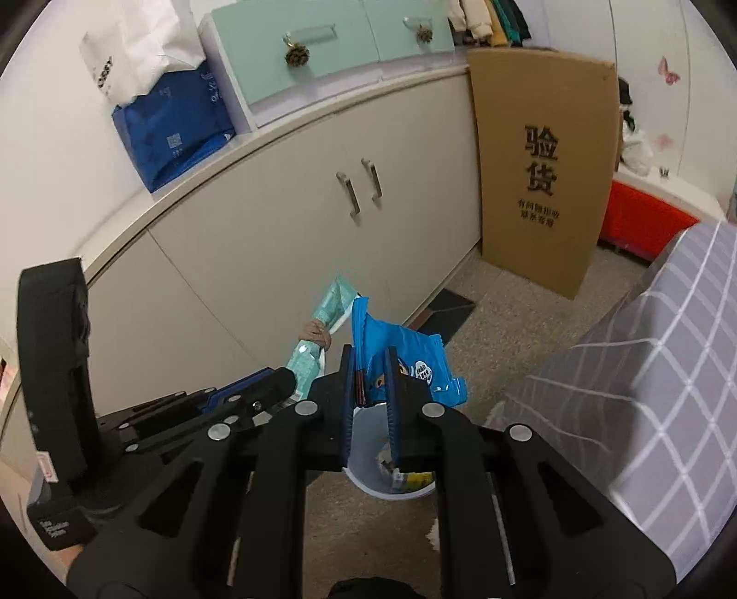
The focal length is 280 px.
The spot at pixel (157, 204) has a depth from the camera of 12 in.
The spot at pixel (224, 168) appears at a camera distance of 15 in.
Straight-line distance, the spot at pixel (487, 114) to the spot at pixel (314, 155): 23 in.
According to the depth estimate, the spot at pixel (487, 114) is 27 in from the camera.
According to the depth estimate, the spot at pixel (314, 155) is 19 in from the camera.
